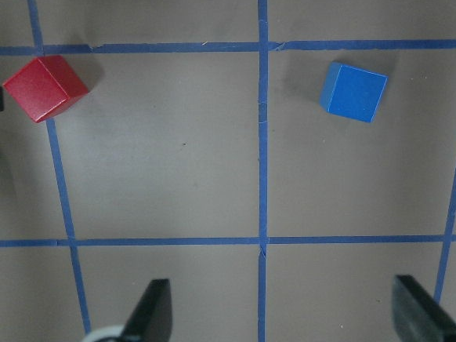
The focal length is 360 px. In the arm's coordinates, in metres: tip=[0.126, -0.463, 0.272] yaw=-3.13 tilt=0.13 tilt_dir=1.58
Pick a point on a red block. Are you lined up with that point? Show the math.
Red block: at (45, 87)
Where the gripper would land: (262, 147)
Offset right in the picture ≈ -0.215 m
Offset up in the picture ≈ 0.078 m
Picture right, in the arm's axes = (cos(yaw), sin(yaw)) = (cos(-3.13), sin(-3.13)) = (-1.000, -0.012)
Picture up, in the arm's axes = (-sin(yaw), cos(yaw)) = (0.012, -1.000)
Move = offset right × picture right + offset up × picture up = -0.215 × (-1.000, -0.012) + 0.078 × (0.012, -1.000) = (0.216, -0.075) m
New position = tip + move = (0.126, -0.463) + (0.216, -0.075) = (0.342, -0.538) m
Distance to move = √(0.216² + (-0.075)²) = 0.229 m
Lined up (within 0.02 m)? 0.229 ≥ 0.02, so no
